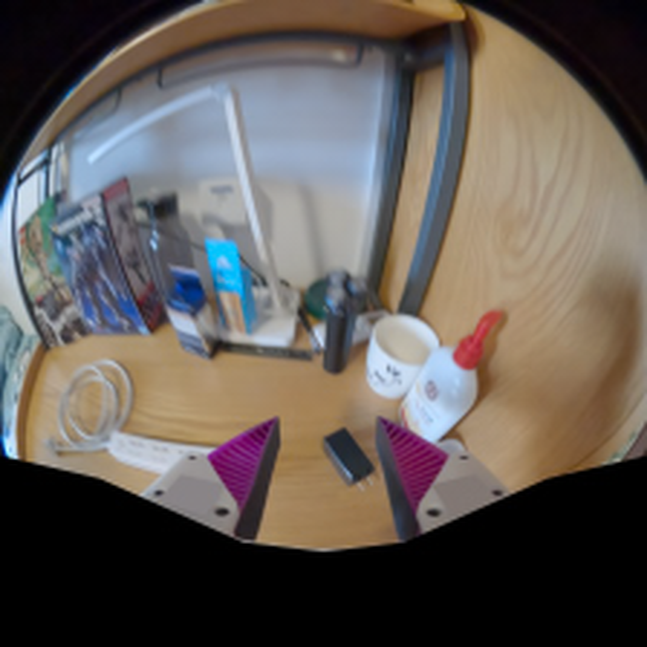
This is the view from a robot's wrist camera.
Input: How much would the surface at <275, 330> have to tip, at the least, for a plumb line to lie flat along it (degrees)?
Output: 83 degrees
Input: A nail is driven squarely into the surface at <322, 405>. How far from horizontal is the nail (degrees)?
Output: 90 degrees
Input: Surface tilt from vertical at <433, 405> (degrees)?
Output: 0 degrees
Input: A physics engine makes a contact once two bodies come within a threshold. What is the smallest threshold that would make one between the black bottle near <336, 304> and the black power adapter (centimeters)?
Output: 11.2 cm
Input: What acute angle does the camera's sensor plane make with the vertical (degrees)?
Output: 42 degrees
